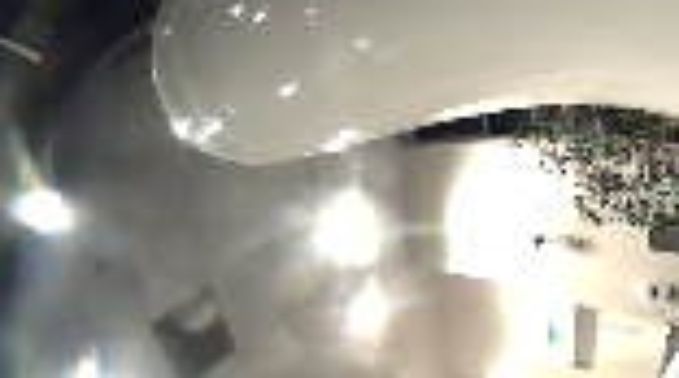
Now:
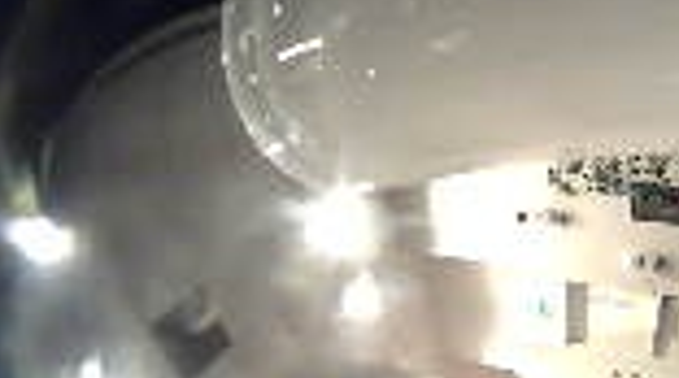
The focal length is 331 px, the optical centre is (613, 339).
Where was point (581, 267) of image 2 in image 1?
[591, 292]
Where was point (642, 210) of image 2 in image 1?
[660, 241]
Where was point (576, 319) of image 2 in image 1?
[584, 344]
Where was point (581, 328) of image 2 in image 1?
[588, 353]
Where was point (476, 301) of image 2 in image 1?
[484, 322]
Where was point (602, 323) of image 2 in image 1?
[610, 349]
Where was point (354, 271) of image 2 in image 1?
[361, 282]
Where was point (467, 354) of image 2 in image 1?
[471, 373]
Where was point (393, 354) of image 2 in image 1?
[396, 368]
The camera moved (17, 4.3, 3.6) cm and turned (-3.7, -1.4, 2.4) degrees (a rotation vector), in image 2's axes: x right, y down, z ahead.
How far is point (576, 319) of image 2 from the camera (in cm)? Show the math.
Match in image 1: (584, 344)
Lens distortion: small
Without the rotation = (584, 344) rotated by (3.7, 1.4, -2.4) degrees = (592, 324)
Shift in x = 592 - 576 = 16 px
Pixels from centre = 592 - 613 = -21 px
Depth = (focal length * move right - pixels from centre * move ahead) / shift = (331 * 17 - (-21) * 3.6) / 16 = (5627 - (-75.6)) / 16 = 5702.6 / 16 = 356.4 cm
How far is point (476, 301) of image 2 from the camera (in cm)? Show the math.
Match in image 1: (484, 322)
Lens distortion: small
Without the rotation = (484, 322) rotated by (3.7, 1.4, -2.4) degrees = (492, 306)
Shift in x = 492 - 476 = 16 px
Pixels from centre = 492 - 613 = -121 px
Depth = (focal length * move right - pixels from centre * move ahead) / shift = (331 * 17 - (-121) * 3.6) / 16 = (5627 - (-435.6)) / 16 = 6062.6 / 16 = 378.9 cm
